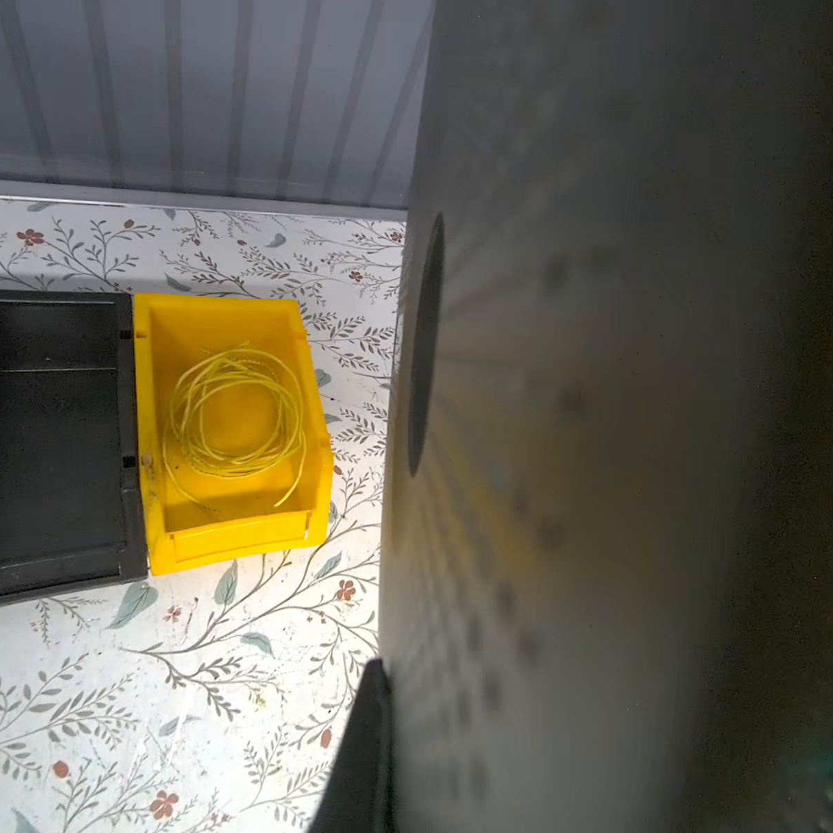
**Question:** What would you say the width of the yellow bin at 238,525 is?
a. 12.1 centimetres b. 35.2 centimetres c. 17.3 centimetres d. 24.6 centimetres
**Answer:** a.

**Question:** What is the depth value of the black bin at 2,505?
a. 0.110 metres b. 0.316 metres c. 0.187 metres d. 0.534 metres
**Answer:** b.

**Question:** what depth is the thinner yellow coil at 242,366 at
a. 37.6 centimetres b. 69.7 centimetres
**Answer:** a.

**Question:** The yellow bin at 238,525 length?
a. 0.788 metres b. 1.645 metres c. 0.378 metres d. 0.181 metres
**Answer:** d.

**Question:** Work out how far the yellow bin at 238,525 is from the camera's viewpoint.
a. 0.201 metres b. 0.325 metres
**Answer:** b.

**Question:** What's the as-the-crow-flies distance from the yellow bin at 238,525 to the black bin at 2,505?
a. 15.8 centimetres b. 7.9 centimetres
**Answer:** a.

